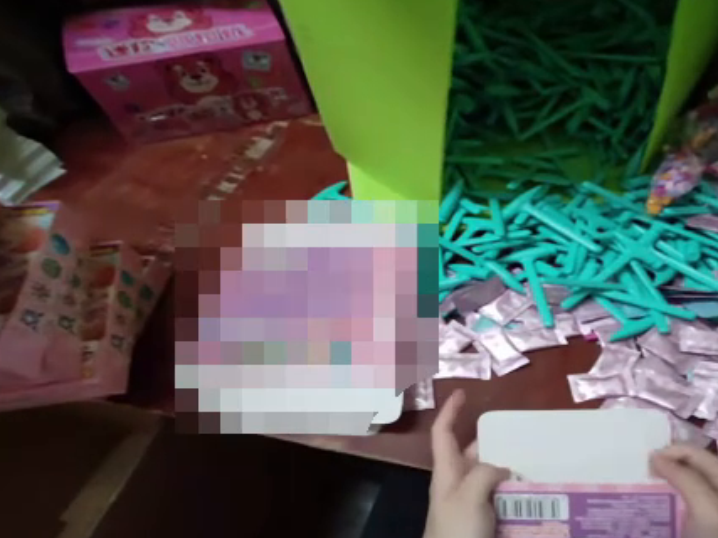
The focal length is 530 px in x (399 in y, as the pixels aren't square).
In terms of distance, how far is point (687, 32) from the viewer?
515mm

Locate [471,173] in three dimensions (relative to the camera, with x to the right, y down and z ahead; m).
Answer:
(0.149, -0.163, 0.706)

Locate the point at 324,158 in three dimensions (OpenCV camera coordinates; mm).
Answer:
(-43, -215, 860)

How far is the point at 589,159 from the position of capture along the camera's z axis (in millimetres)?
737

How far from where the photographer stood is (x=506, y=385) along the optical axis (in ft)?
1.582

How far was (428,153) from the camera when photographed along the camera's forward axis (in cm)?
60.8

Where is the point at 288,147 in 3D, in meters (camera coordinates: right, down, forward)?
(-0.099, -0.240, 0.897)

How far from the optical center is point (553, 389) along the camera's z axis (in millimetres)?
469

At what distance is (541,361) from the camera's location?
49.5 cm

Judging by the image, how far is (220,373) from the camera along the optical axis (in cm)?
66.0

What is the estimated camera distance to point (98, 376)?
1.706 ft

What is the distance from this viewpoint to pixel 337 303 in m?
0.704
